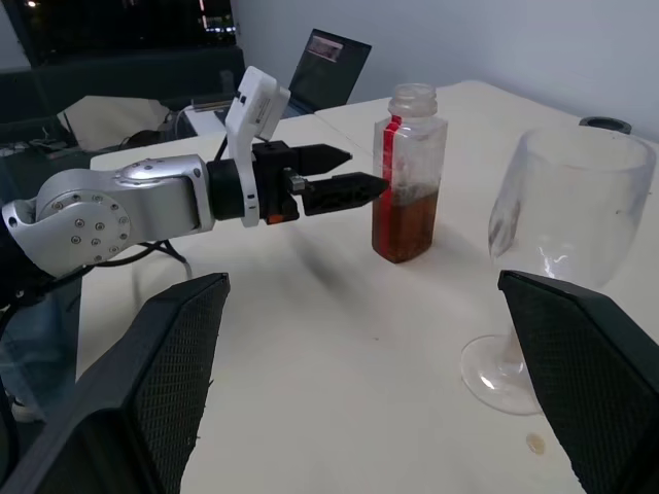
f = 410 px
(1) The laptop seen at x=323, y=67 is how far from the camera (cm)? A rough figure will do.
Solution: 103 cm
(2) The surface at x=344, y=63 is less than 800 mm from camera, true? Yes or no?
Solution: no
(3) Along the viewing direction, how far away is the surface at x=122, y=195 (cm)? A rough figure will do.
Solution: 27 cm
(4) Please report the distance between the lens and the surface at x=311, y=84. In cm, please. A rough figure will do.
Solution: 106 cm
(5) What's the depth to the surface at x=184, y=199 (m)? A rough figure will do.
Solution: 0.30 m
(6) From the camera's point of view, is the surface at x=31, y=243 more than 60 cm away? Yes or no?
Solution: no
